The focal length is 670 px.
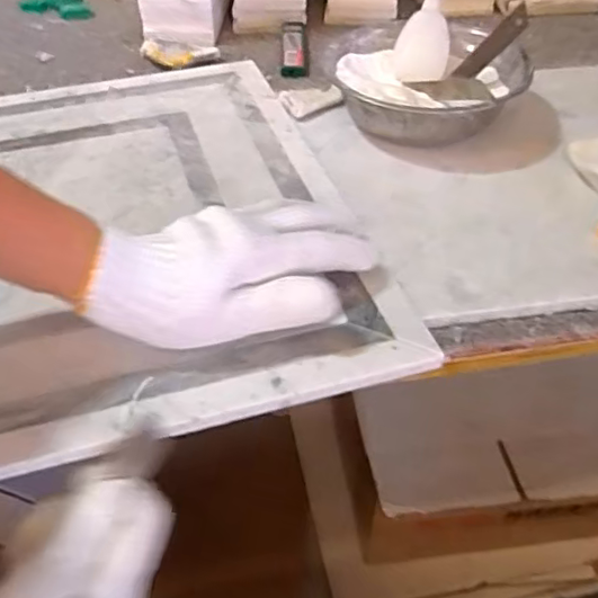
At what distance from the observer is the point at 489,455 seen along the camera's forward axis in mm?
793

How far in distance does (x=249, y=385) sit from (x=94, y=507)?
96 millimetres

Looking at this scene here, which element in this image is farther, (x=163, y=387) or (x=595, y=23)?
(x=595, y=23)

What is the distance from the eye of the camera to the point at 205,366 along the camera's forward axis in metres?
0.363

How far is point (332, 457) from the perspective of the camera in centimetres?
96.8

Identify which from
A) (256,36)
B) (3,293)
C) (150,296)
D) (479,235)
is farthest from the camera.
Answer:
(256,36)

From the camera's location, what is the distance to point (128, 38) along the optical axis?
2.406 feet

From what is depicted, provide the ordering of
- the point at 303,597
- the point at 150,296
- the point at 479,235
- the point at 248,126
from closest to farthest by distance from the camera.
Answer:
1. the point at 150,296
2. the point at 479,235
3. the point at 248,126
4. the point at 303,597

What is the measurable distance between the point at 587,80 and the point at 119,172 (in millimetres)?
451

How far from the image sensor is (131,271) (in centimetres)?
34.4

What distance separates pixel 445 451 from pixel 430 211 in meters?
0.397

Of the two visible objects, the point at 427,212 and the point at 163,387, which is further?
the point at 427,212

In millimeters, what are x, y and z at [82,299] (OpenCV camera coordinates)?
(-108, 0, 331)

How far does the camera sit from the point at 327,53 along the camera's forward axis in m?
0.559

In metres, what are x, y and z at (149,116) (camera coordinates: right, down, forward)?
(-0.129, -0.156, 0.570)

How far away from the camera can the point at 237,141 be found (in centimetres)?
53.4

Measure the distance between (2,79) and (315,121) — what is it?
0.337m

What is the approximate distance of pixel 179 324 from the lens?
347 mm

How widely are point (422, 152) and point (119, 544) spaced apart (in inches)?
14.69

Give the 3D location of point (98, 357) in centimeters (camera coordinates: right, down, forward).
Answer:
(-11.1, 3.2, 36.7)

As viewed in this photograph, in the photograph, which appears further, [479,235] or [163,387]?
[479,235]

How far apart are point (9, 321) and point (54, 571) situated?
152 mm

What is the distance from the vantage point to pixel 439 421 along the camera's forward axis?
817mm
